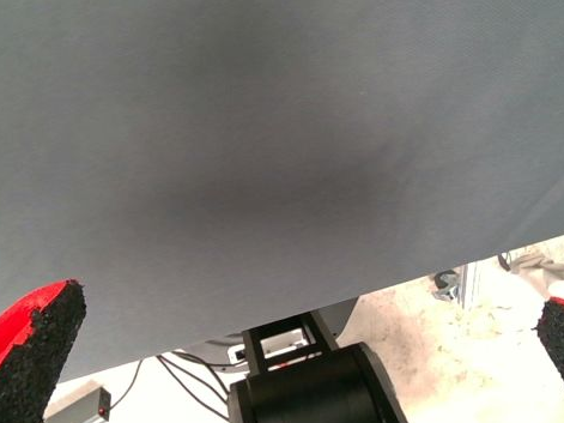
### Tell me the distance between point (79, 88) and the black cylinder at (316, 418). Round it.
42 cm or so.

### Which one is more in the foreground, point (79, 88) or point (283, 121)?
Point (79, 88) is closest.

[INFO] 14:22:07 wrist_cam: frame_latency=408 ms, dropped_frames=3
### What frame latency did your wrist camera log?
408 ms

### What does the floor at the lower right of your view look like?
It is a pale, brightly lit floor with a mottled beige look.

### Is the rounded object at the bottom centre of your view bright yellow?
No, it's black.

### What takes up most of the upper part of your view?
It is a large, plain grey sheet of what looks like fabric.

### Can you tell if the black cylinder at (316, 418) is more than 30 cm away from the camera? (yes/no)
yes

